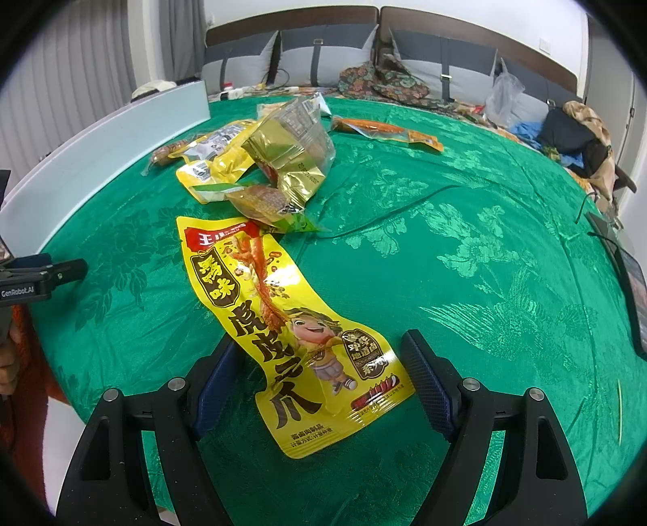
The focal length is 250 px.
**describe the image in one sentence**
A wrist or handheld gripper camera looks over a table with a green patterned cloth, with a yellow snack packet in front of the open jaws, more packets behind it and a padded grey seat or headboard in the background.

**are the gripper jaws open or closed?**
The jaws are open.

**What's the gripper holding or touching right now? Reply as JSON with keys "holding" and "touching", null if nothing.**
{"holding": null, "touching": null}

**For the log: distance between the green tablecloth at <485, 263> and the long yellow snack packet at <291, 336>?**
Around 14.5 cm.

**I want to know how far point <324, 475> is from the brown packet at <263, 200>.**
Looks like 16.2 cm.

